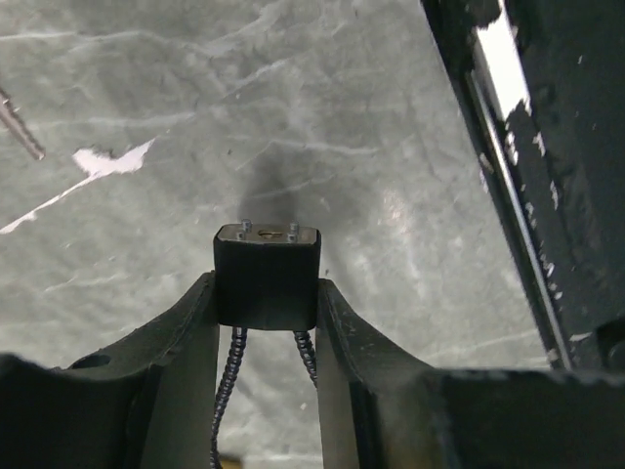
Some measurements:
foreground pick, the black rail at pixel 562,195 vs the small black padlock at pixel 267,265:
The small black padlock
real distance the point at 21,333 to the black rail at pixel 562,195:
25.2cm
depth to the point at 113,215:
16.9cm
spatial distance the point at 279,445 to the small black padlock at pixel 267,265:
15.4cm
depth at the point at 268,212:
16.5cm
the point at 401,75 depth value:
13.7cm
real distance the point at 192,173 to the point at 471,84:
10.2cm
range to the point at 471,84:
13.8cm
